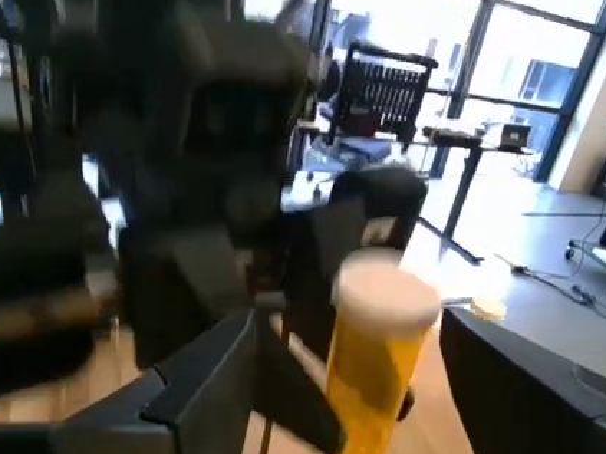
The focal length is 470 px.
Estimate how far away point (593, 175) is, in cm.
510.7
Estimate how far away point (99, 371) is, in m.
0.495
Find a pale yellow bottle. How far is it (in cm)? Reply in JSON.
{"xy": [387, 303], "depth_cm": 11.0}
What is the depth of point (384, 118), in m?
2.344
